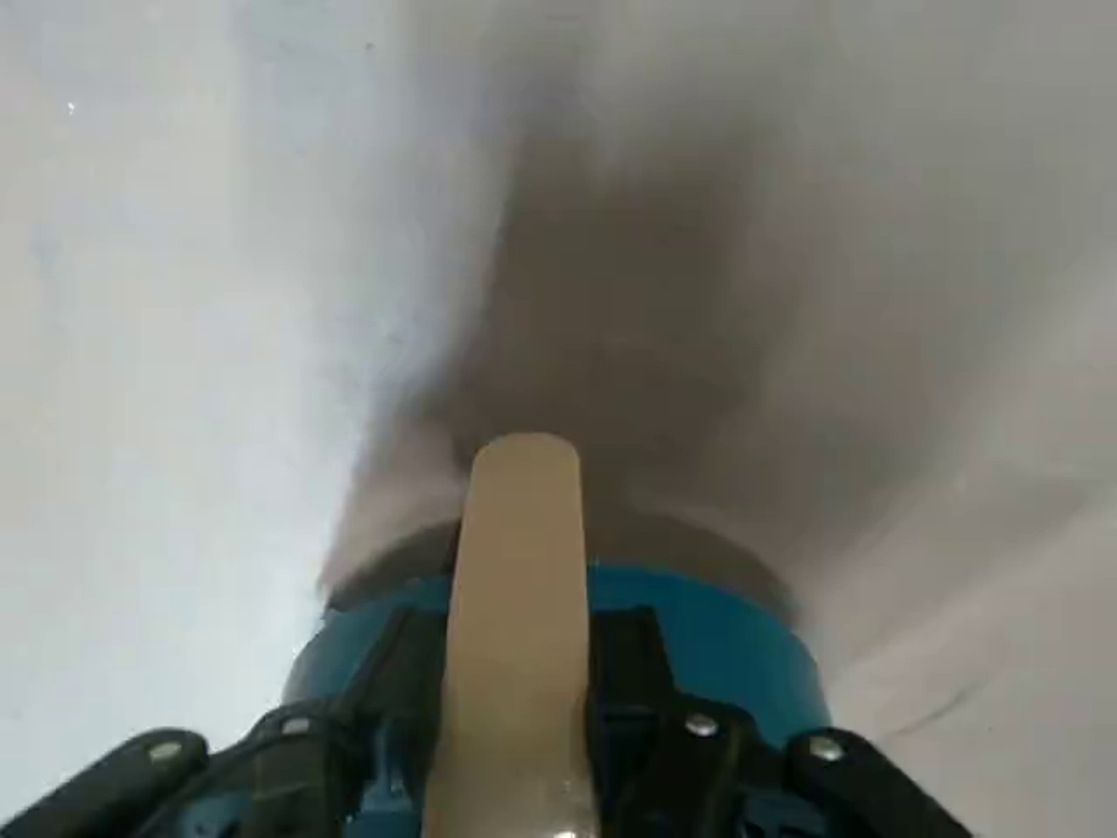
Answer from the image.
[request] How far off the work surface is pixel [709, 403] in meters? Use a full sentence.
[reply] Relative to the work surface, the height of pixel [709, 403] is 0.000 m.
